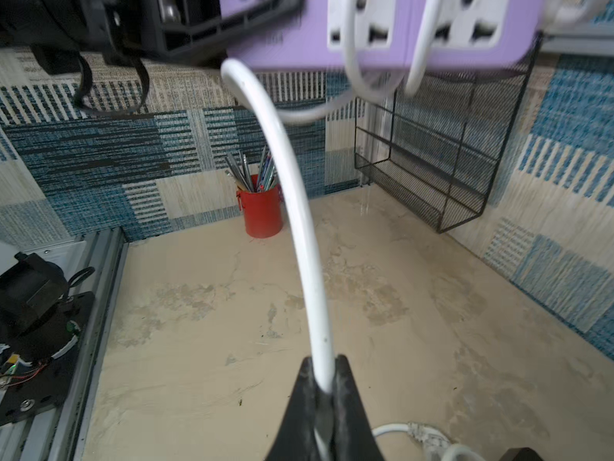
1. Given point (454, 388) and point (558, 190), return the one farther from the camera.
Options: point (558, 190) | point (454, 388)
point (558, 190)
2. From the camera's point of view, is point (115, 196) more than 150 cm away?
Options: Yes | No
No
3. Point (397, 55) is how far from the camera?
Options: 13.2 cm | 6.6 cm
13.2 cm
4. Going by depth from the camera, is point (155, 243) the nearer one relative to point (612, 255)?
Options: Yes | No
No
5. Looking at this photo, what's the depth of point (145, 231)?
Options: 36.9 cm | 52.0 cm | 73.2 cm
73.2 cm
